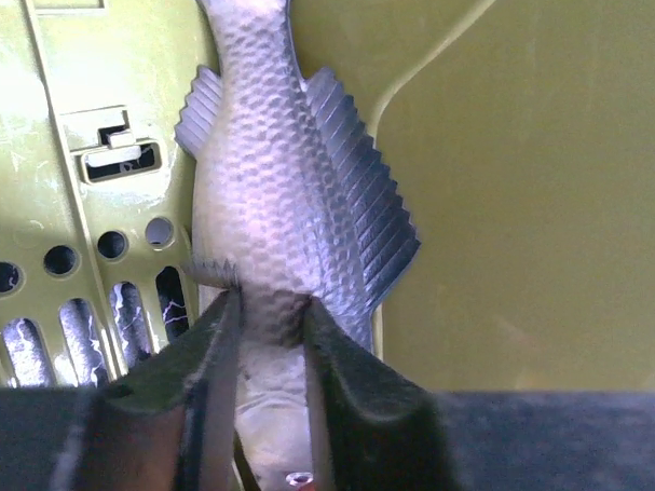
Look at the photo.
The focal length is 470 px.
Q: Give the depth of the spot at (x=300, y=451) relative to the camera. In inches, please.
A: Depth: 5.9 inches.
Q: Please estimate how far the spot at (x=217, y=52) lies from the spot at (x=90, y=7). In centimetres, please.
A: Best guess: 3.8 centimetres.
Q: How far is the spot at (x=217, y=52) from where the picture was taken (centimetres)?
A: The spot at (x=217, y=52) sits about 14.0 centimetres away.
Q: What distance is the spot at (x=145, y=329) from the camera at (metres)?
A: That's 0.147 metres.
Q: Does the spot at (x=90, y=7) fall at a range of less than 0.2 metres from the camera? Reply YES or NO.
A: YES.
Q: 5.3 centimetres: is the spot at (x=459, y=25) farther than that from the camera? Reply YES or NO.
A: YES.
